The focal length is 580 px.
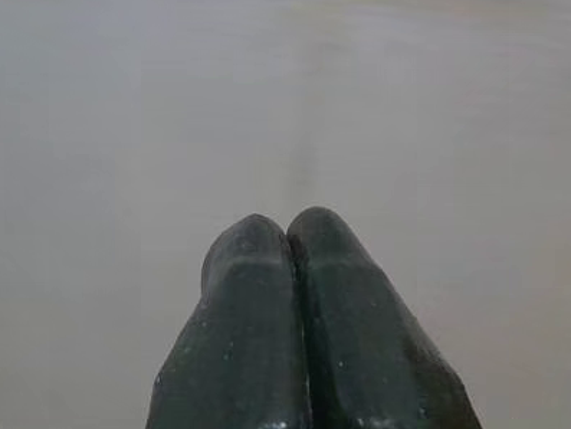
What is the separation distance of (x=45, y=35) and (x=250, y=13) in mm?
168

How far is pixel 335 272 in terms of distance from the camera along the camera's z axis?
0.07 metres

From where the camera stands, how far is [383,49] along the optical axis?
15.66 inches

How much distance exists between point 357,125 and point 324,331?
1.225 feet

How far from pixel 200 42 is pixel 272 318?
1.253ft

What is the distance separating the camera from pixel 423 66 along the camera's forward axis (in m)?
0.40

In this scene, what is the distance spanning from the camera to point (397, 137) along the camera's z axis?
42.8 centimetres

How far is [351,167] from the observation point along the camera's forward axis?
0.45 meters

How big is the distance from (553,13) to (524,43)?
23mm

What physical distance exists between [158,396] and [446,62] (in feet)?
1.23

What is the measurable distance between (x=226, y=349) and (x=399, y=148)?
0.39 m

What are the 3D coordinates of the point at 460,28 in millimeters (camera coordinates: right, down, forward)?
(112, -119, 382)

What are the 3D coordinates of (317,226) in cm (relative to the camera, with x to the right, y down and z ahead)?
(0.5, 0.2, 8.9)

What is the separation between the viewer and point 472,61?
0.39 meters

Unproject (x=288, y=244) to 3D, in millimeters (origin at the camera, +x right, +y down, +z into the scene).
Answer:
(0, 4, 87)

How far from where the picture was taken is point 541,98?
39.6cm

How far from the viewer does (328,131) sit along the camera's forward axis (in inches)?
17.17

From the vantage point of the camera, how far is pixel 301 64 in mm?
413
